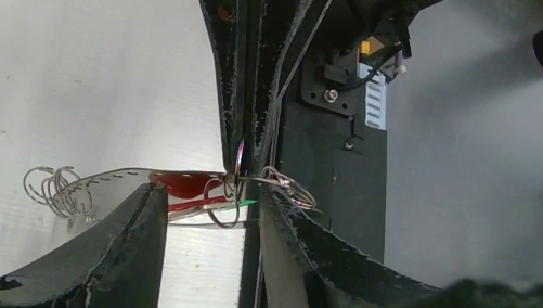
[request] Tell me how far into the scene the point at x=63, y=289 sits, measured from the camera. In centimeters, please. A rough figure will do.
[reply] roughly 7 cm
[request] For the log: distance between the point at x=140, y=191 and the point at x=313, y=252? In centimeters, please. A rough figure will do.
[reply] roughly 6 cm
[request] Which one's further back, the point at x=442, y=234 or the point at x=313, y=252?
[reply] the point at x=442, y=234
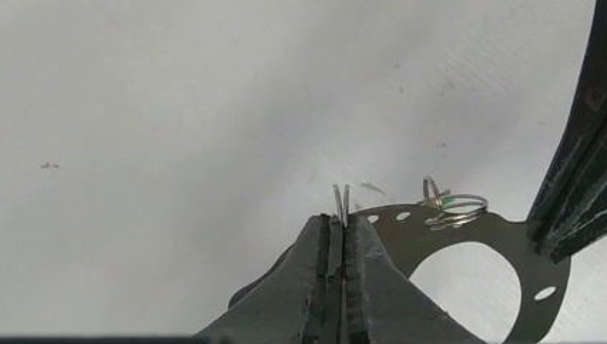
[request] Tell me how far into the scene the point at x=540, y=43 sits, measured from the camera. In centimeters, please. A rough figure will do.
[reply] roughly 42 cm
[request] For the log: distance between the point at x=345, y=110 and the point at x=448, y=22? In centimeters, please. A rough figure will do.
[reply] roughly 10 cm
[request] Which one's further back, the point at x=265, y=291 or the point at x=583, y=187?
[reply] the point at x=583, y=187
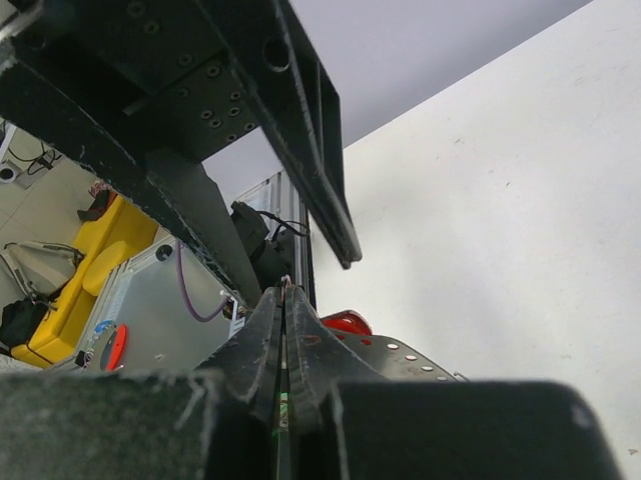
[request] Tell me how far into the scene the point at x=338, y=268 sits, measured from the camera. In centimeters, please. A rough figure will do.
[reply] roughly 59 cm
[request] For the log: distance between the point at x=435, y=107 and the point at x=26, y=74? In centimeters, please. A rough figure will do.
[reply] roughly 69 cm
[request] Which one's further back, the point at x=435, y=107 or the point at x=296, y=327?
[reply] the point at x=435, y=107
